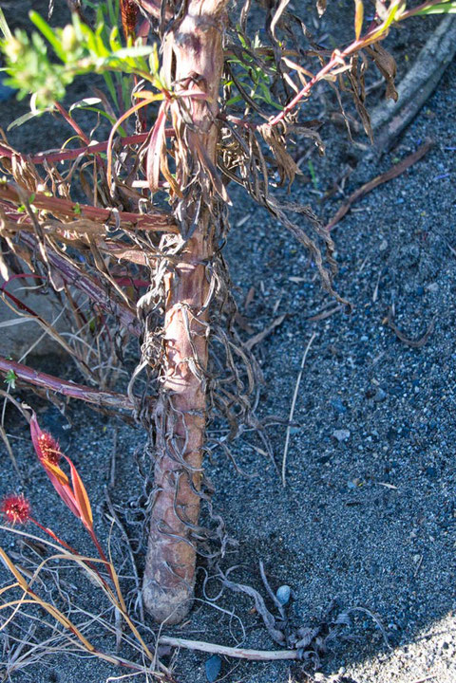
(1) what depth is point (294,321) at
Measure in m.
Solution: 0.727 meters
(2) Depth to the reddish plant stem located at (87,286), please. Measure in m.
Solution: 0.570 meters
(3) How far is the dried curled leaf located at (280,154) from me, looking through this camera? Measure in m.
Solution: 0.487 meters
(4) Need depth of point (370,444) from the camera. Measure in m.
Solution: 0.643 meters
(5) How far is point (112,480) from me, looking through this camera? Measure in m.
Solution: 0.664 meters
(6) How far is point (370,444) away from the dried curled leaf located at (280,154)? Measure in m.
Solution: 0.230 meters
